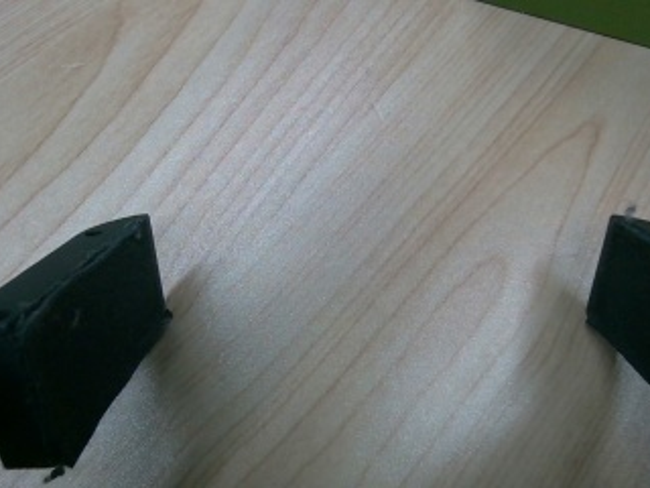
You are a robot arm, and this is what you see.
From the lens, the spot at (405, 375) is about 9.6 cm away.
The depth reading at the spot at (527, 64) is 13.0 cm.
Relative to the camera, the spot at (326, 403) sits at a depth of 9.4 cm.
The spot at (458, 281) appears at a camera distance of 10.4 cm.
